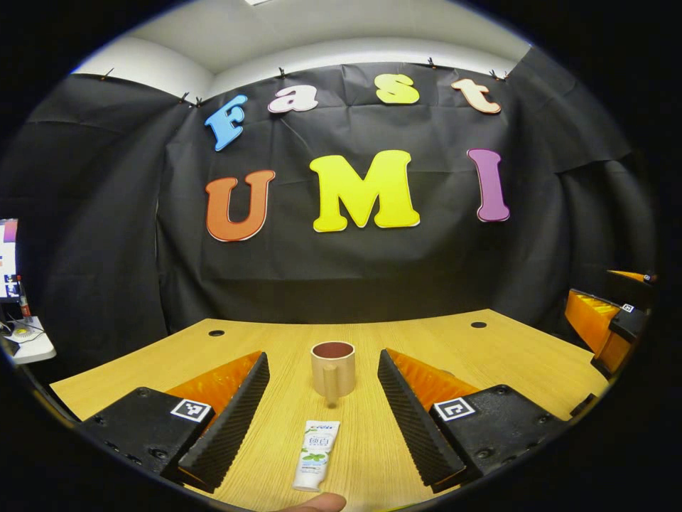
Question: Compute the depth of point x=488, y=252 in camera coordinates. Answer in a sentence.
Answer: From the viewpoint of this photo, point x=488, y=252 is 0.647 m away.

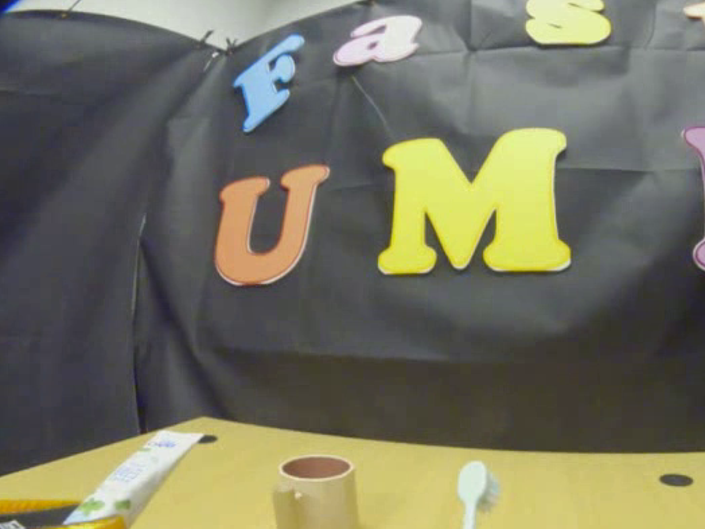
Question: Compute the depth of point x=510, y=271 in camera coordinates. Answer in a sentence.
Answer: From the viewpoint of this photo, point x=510, y=271 is 0.714 m away.

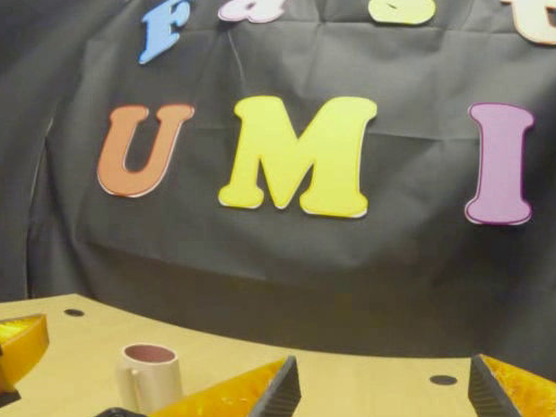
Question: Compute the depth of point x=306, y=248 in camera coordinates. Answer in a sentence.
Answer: From the viewpoint of this photo, point x=306, y=248 is 0.764 m away.

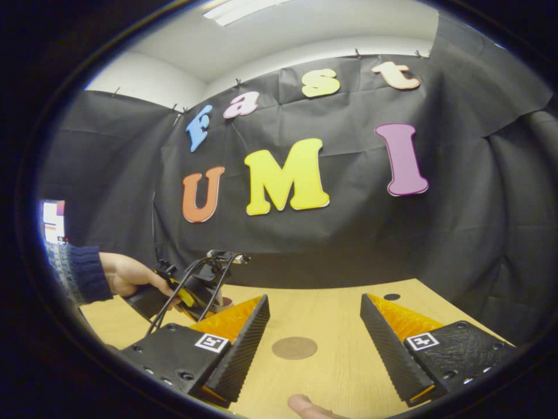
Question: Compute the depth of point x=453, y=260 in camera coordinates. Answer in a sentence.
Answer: From the viewpoint of this photo, point x=453, y=260 is 0.422 m away.

